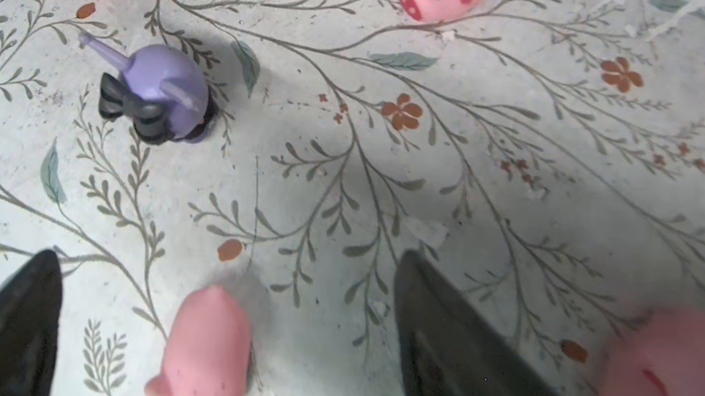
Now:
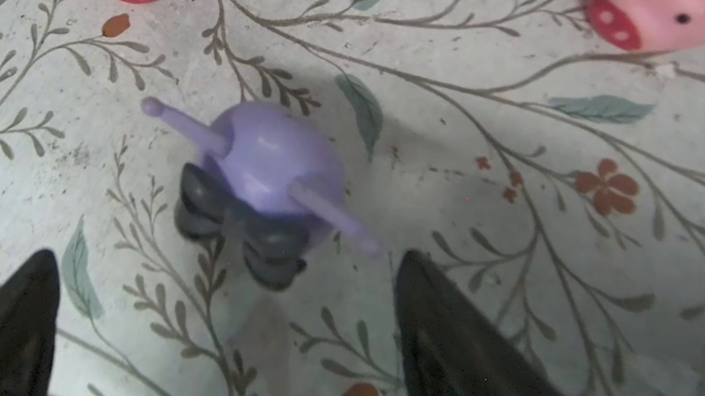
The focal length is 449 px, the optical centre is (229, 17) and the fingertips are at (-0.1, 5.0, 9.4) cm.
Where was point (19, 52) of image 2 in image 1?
[19, 30]
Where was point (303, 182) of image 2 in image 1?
[171, 81]
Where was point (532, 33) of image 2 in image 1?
[364, 12]
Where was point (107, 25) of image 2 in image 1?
[80, 10]
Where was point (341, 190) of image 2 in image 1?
[206, 98]
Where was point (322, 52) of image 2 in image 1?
[223, 26]
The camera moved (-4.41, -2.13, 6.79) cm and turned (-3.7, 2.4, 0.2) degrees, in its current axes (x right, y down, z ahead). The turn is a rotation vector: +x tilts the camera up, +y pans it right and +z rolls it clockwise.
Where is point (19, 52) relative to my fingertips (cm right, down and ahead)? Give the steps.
Match in image 1: (19, 30)
Lens distortion: small
With the camera's turn undone = (19, 30) rotated by (3.7, -2.4, -0.2) degrees = (-4, 2)
Disparity in y = 2 - 52 = -50 px
Pixels from centre = 2 - 17 = -15 px
Depth = (focal length * move down - pixels from centre * move ahead) / disparity = (449 * (-2.13) - (-15) * 6.79) / (-50) = (-956.37 - (-101.85)) / (-50) = -854.52 / (-50) = 17.1 cm
Right of the camera = (x - centre x) * depth / focal length = (19 - 229) * 17.1 / 449 = -8.0 cm
Down from the camera = (y - centre y) * depth / focal length = (52 - 17) * 17.1 / 449 = 1.3 cm
Offset = (right, down, depth) - fingertips = (-8.0, 1.3, 17.1) - (-0.1, 5.0, 9.4) = (-7.9, -3.7, 7.7) cm
If I closed now, would that point be between the fingertips? no
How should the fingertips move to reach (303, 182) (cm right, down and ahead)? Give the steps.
Match in image 1: (171, 81)
Lens distortion: small
With the camera's turn undone = (171, 81) rotated by (3.7, -2.4, -0.2) degrees = (152, 52)
Disparity in x = 152 - 303 = -151 px
Pixels from centre = 152 - 229 = -77 px
Depth = (focal length * move right - pixels from centre * move ahead) / disparity = (449 * (-4.41) - (-77) * 6.79) / (-151) = (-1980.09 - (-522.83)) / (-151) = -1457.26 / (-151) = 9.7 cm
Right of the camera ~ 1.6 cm
Down from the camera ~ 3.3 cm
Offset = (right, down, depth) - fingertips = (1.6, 3.3, 9.7) - (-0.1, 5.0, 9.4) = (1.7, -1.7, 0.3) cm
If I closed now, would that point be between the fingertips? maybe
